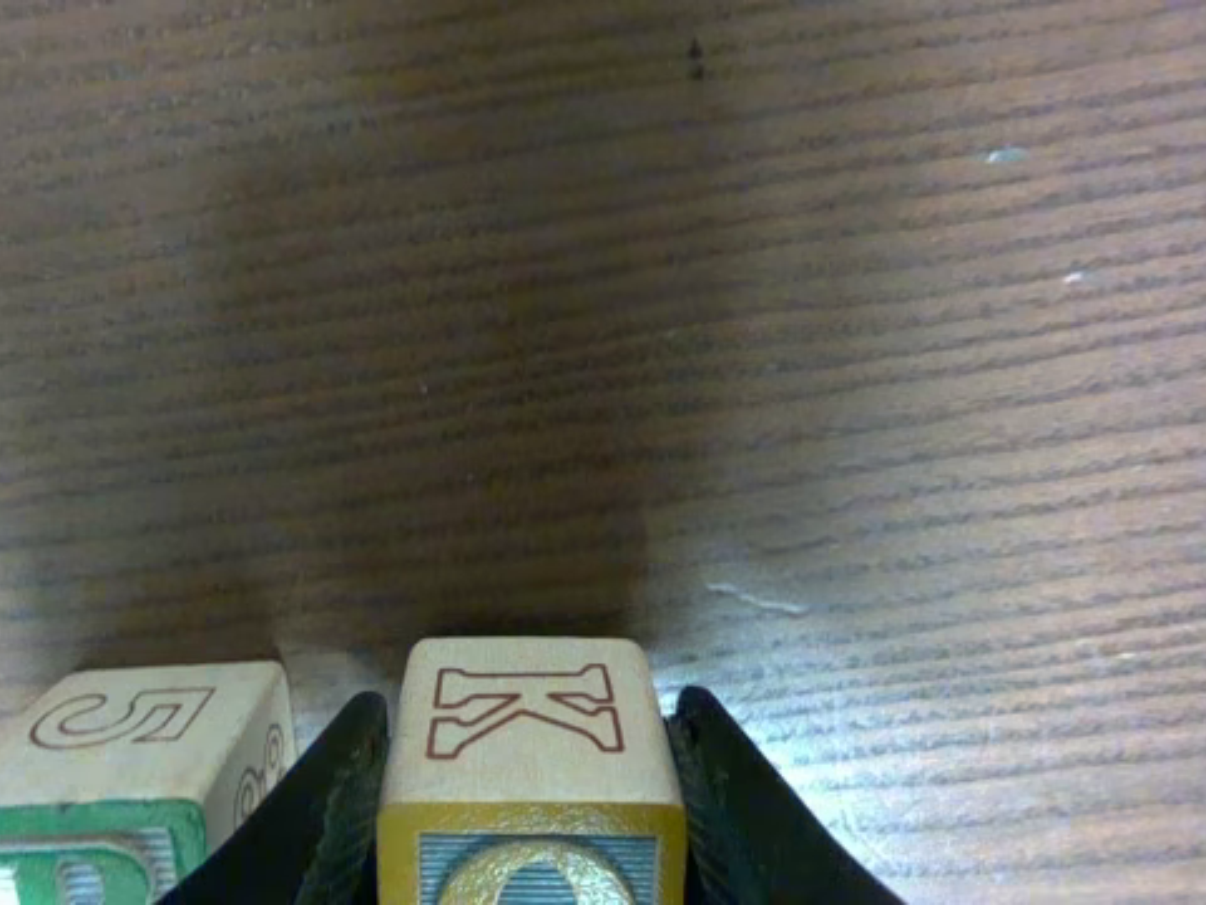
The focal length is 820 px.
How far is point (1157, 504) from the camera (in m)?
0.105
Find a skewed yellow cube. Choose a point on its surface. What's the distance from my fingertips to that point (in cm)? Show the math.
Where the fingertips would meet: pixel (505, 742), depth ≈ 9.5 cm
Skewed yellow cube: pixel (533, 815), depth ≈ 7.3 cm
Forward = object depth − fingertip depth = 7.3 − 9.5 = -2.2 cm
Right of the fingertips ≈ 0.3 cm
Down from the fingertips ≈ -0.1 cm
Total distance = √(forward² + right² + down²) = √((-2.2)² + 0.3² + (-0.1)²) = 2.2 cm
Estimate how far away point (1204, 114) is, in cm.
9.6
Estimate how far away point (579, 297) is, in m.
0.100
